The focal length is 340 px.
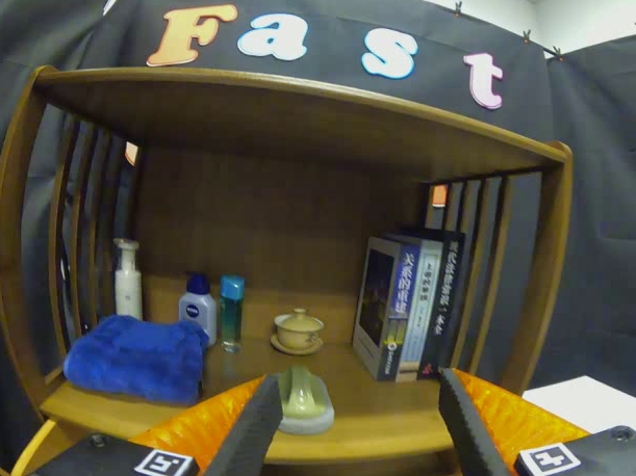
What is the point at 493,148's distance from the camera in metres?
0.308

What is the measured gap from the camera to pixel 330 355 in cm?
55.1

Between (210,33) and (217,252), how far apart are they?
791 millimetres

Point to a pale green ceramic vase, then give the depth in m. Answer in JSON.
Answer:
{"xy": [304, 398], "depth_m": 0.341}

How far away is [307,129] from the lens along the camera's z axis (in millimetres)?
374

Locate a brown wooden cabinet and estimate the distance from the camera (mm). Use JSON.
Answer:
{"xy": [301, 126], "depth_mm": 365}

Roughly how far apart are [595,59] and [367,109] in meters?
1.518

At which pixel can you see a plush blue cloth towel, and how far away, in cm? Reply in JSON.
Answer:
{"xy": [137, 361], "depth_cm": 32.3}

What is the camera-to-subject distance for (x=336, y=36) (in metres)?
0.877

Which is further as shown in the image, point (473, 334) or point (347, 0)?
point (347, 0)

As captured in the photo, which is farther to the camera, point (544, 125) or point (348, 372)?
point (544, 125)

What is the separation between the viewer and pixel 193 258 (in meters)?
0.575

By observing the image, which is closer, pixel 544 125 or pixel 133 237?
pixel 133 237

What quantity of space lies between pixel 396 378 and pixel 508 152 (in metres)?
0.388

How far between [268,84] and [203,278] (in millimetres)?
381

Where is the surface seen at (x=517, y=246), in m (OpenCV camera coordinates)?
(0.634, 0.035, 0.936)

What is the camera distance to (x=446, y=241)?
43.3cm

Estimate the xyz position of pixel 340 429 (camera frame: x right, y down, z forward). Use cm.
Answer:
(1.8, 25.8, 33.0)

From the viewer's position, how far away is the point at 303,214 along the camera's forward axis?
591 millimetres

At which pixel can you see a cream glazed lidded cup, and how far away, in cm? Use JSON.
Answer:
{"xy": [298, 329], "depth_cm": 52.5}

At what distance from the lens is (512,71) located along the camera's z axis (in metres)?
1.003
